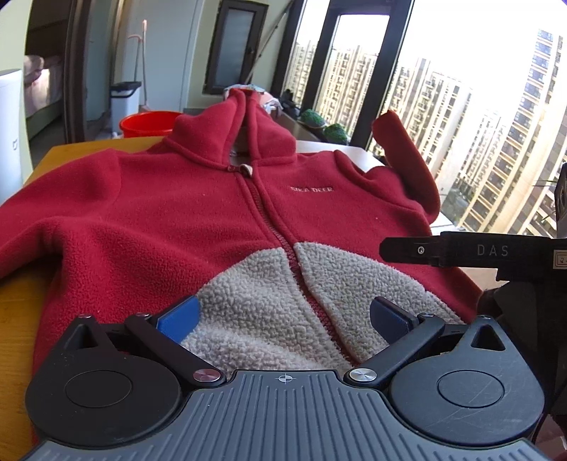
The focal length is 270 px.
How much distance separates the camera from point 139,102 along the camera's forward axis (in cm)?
167.0

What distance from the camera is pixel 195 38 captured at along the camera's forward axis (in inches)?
65.03

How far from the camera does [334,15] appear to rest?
1331 mm

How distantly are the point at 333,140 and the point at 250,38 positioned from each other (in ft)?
4.364

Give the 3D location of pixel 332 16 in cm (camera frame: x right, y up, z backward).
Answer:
(34.4, 149.1, -134.1)

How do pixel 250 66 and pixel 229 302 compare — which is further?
pixel 250 66

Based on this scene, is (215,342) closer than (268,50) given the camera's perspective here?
Yes

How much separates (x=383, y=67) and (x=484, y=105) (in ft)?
1.815

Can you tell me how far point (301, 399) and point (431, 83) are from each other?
131.7 centimetres

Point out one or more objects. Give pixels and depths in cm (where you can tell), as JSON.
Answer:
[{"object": "red bucket", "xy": [149, 122], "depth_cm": 105.0}, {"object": "wooden table", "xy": [14, 305]}, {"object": "red fleece hooded jacket", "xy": [177, 213]}]

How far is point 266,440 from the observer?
0.140 ft

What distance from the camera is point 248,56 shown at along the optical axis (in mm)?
1940

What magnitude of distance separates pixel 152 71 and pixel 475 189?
2.328 metres

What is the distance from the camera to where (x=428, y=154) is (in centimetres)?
102.9

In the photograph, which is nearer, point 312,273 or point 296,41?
point 312,273

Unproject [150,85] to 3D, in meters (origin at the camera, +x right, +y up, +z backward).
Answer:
(-1.093, 1.226, -1.753)

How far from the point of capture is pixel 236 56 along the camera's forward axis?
6.317ft

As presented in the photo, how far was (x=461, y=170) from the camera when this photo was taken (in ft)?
2.981
